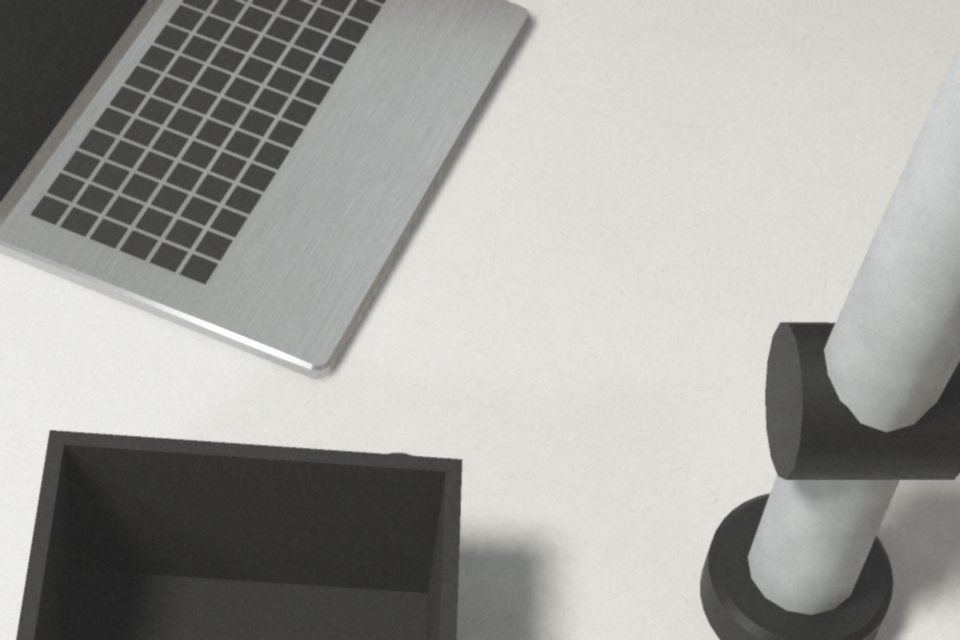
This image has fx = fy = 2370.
What is the distance between the camera and the laptop @ (237, 151)? No need to be exact. 1.4 meters
Work out how far the point at (827, 303) is from the camera's viewpoint. No need to be exact. 1.4 meters
how far away is the point at (7, 106) from the camera in this shot
No need to be exact. 1.4 meters
Going by depth from the camera, is the point at (390, 623) the nearer one relative to the point at (612, 129)? Yes or no? yes
need distance the point at (7, 106) to the point at (535, 639)
No need to be exact. 0.4 meters
Work out how far the point at (195, 544) is from the camera's viewpoint. No need to be exact. 1.2 meters
Along the viewing direction, how far away is the point at (535, 639)? No need to be exact. 1.2 meters
